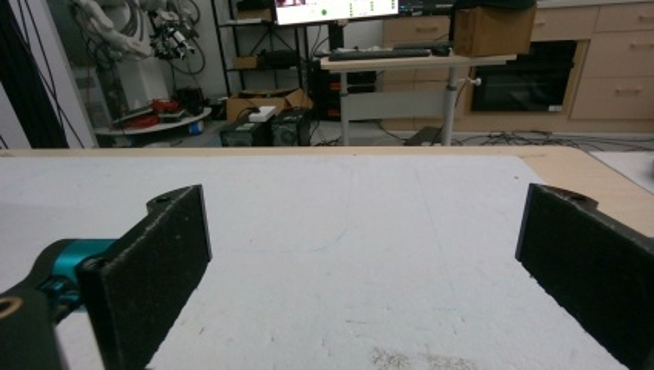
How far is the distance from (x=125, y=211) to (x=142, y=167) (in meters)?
0.129

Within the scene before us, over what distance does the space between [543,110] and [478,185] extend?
2504 mm

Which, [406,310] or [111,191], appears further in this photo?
[111,191]

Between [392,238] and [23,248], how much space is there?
0.313 metres

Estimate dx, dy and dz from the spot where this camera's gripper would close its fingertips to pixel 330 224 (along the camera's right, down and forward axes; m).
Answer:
(-0.005, 0.028, 0.179)

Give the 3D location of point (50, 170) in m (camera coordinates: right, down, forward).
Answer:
(-0.382, -0.020, 0.460)

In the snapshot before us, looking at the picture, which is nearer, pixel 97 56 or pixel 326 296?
pixel 326 296

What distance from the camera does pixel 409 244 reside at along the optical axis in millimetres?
259

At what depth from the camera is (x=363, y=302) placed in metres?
0.207

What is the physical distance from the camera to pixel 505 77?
7.626ft

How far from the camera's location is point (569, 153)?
1.449 ft

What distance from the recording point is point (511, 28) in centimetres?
133.2

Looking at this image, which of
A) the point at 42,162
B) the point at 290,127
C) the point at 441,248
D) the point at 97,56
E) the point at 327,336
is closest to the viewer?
the point at 327,336

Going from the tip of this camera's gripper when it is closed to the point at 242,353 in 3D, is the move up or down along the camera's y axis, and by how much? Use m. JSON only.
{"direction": "down", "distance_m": 0.084}

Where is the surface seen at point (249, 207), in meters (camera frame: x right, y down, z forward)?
(-0.075, 0.022, 0.328)

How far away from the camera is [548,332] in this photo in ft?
0.590

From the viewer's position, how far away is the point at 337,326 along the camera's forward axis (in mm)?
193

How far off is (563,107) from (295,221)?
8.790 feet

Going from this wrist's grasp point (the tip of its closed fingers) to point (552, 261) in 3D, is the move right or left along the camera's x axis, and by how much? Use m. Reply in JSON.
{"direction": "right", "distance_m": 0.047}

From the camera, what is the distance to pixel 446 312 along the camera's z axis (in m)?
0.197

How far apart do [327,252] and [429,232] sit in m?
0.085

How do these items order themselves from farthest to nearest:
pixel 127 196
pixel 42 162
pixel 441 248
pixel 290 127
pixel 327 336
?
pixel 290 127, pixel 42 162, pixel 127 196, pixel 441 248, pixel 327 336

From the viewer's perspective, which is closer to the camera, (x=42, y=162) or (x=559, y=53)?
(x=42, y=162)

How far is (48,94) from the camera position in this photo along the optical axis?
124.7 cm

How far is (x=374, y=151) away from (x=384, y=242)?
0.671 ft

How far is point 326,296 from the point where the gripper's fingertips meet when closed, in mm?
121

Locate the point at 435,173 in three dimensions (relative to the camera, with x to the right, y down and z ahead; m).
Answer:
(0.121, -0.012, 0.371)
